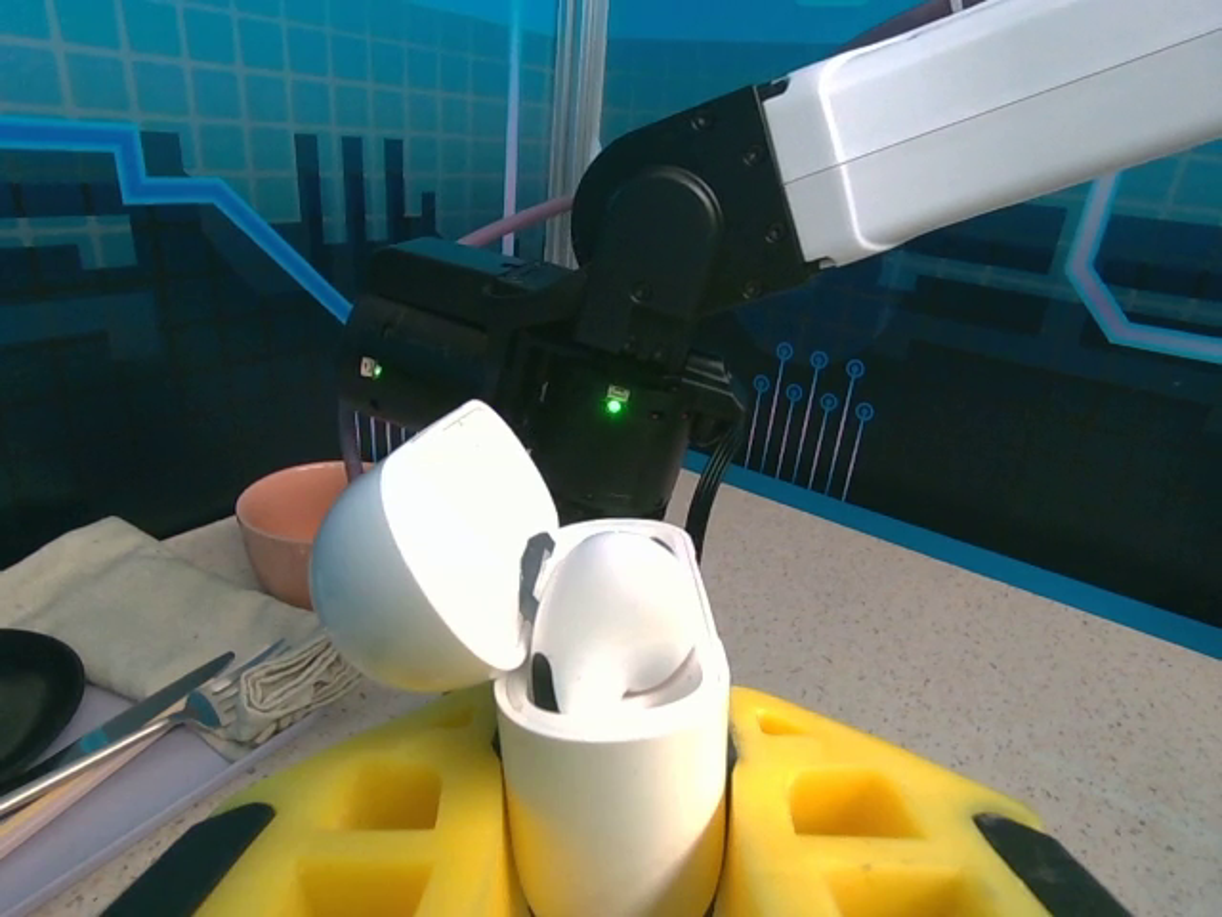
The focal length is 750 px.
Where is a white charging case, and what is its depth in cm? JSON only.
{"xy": [611, 784], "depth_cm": 5.8}
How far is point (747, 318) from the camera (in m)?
0.763
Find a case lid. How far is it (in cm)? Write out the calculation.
Location: (430, 545)
Endpoints: (371, 470), (518, 663)
Size in pixels = sqrt((518 - 371)**2 + (663 - 470)**2) = 243 px
True size ~ 2.0 cm
Distance = focal length * true size / size in pixels = 750 * 2.0 / 243 = 6.2 cm
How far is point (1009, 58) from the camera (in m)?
0.191
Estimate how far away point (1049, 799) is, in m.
0.405
